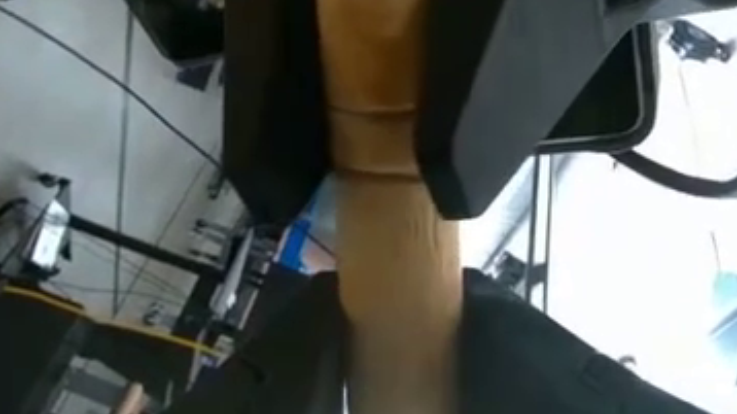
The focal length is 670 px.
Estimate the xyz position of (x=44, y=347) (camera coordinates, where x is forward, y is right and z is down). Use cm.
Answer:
(230.2, -114.5, 49.4)

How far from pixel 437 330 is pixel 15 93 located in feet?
9.035

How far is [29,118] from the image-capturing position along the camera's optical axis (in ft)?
8.699

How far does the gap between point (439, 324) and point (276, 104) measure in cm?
3.6

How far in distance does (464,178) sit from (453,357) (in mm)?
34

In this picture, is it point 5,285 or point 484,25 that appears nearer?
point 484,25

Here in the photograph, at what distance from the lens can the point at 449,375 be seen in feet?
0.303

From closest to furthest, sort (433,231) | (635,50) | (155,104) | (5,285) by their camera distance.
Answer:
1. (433,231)
2. (635,50)
3. (5,285)
4. (155,104)

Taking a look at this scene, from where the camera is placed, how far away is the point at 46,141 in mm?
2875

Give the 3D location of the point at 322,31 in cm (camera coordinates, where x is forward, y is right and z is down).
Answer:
(8.0, -0.6, -2.1)

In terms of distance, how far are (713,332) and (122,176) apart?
10.605 feet

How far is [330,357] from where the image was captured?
0.252 ft

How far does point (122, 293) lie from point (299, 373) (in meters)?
4.068

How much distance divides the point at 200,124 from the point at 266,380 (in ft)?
17.157

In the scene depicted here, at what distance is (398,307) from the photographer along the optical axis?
87mm

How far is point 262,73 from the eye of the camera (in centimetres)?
7.6

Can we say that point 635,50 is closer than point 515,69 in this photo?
No

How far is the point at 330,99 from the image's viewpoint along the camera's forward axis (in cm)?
8.2

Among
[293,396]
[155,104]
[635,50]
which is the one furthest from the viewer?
[155,104]

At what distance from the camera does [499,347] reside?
8.1 centimetres

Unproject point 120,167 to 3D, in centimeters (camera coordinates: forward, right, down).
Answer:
(396.6, -150.9, -23.8)

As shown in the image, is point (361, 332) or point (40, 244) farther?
point (40, 244)

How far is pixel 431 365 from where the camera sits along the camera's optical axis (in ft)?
0.296
